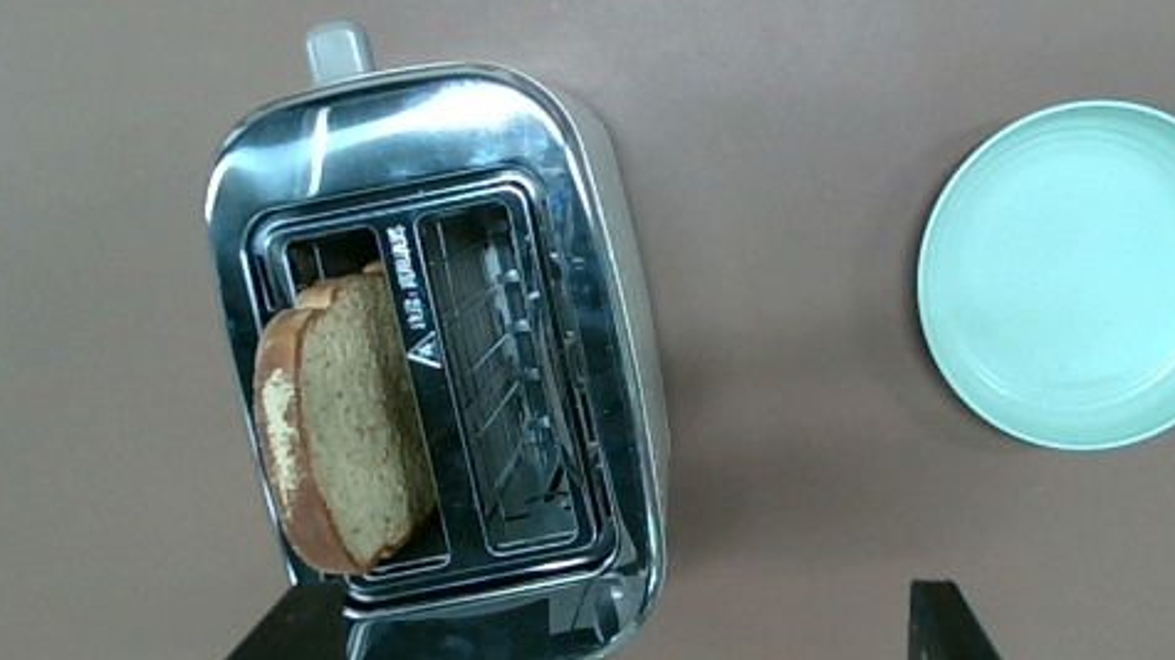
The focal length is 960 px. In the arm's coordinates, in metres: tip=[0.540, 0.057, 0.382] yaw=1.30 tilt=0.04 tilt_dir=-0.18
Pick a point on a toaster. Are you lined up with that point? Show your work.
Toaster: pixel (466, 179)
Going straight down, the gripper lands at: (670, 261)
Gap right in the picture ≈ -0.072 m
Gap up in the picture ≈ 0.061 m
Picture right, in the arm's axes = (cos(yaw), sin(yaw)) = (cos(1.30), sin(1.30)) = (0.267, 0.964)
Picture up, in the arm's axes = (-sin(yaw), cos(yaw)) = (-0.964, 0.267)
Move = gap right × picture right + gap up × picture up = -0.072 × (0.267, 0.964) + 0.061 × (-0.964, 0.267) = (-0.078, -0.053) m
New position = tip + move = (0.540, 0.057) + (-0.078, -0.053) = (0.462, 0.004) m
Distance to move = √((-0.078)² + (-0.053)²) = 0.094 m
Lined up (within 0.02 m)? 0.094 ≥ 0.02, so no
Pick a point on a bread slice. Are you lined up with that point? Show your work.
Bread slice: pixel (340, 428)
Going straight down, the gripper lands at: (670, 261)
Gap right in the picture ≈ -0.117 m
Gap up in the picture ≈ -0.026 m
Picture right, in the arm's axes = (cos(yaw), sin(yaw)) = (cos(1.30), sin(1.30)) = (0.267, 0.964)
Picture up, in the arm's axes = (-sin(yaw), cos(yaw)) = (-0.964, 0.267)
Move = gap right × picture right + gap up × picture up = -0.117 × (0.267, 0.964) + (-0.026) × (-0.964, 0.267) = (-0.006, -0.120) m
New position = tip + move = (0.540, 0.057) + (-0.006, -0.120) = (0.534, -0.063) m
Distance to move = √((-0.006)² + (-0.120)²) = 0.120 m
Lined up (within 0.02 m)? 0.120 ≥ 0.02, so no
